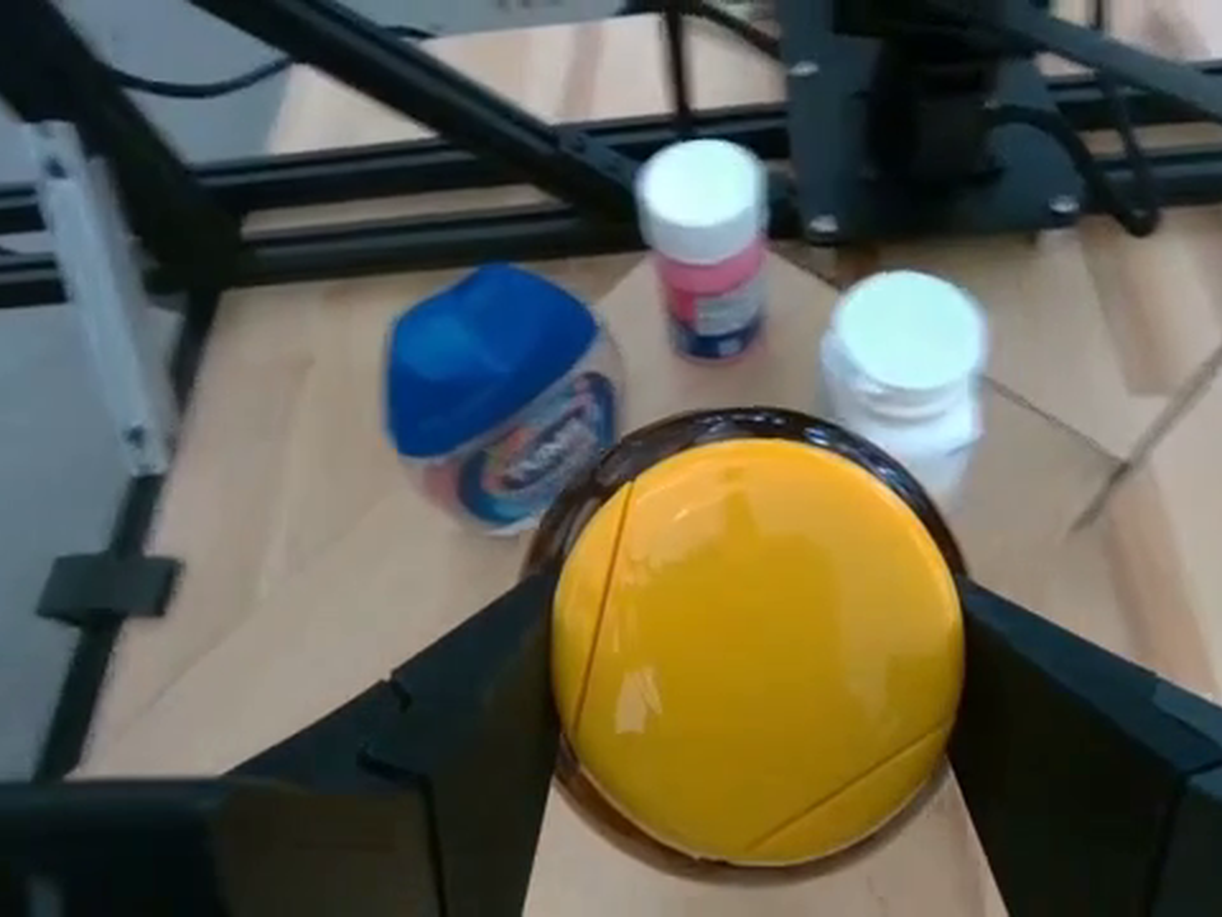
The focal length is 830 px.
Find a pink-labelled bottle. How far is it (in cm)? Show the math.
Location: (701, 179)
Opposite edges: (701, 141), (701, 360)
Apparent span = 360 − 141 = 219 px
Physical span ≈ 7.7 cm
Depth = focal length × physical span / apparent span = 830 × 7.7 / 219 = 29.2 cm
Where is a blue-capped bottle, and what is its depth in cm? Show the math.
Location: (505, 357)
Opposite edges: (415, 472), (582, 304)
Apparent span = √((582 − 415)² + (472 − 304)²) = 237 px
Physical span ≈ 6.9 cm
Depth = focal length × physical span / apparent span = 830 × 6.9 / 237 = 24.2 cm
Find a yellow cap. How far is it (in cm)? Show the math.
Location: (759, 648)
Opposite edges: (757, 439), (757, 864)
Apparent span = 864 − 439 = 425 px
Physical span ≈ 4.6 cm
Depth = focal length × physical span / apparent span = 830 × 4.6 / 425 = 9.0 cm
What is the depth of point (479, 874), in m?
0.070
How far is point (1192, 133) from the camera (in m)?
0.399
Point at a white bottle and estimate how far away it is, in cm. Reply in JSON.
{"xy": [905, 340], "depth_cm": 21.5}
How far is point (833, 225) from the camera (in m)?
0.370
